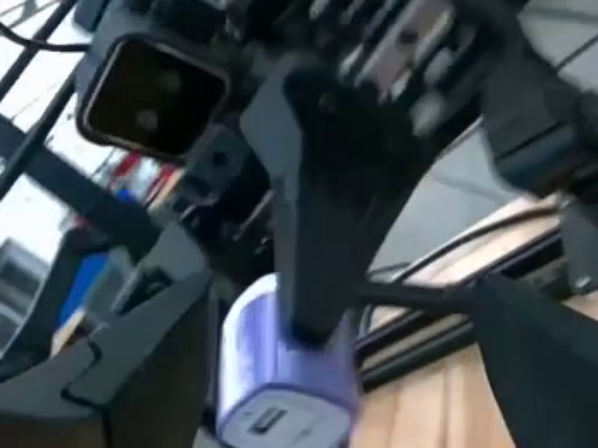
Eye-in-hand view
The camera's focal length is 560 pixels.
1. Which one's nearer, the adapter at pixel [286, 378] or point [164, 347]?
point [164, 347]
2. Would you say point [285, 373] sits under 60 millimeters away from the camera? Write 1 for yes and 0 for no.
0
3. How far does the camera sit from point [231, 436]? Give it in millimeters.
128
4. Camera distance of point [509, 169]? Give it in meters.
0.416
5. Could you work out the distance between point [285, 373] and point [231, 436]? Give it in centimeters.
2.1
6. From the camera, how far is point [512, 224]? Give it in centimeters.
62.1
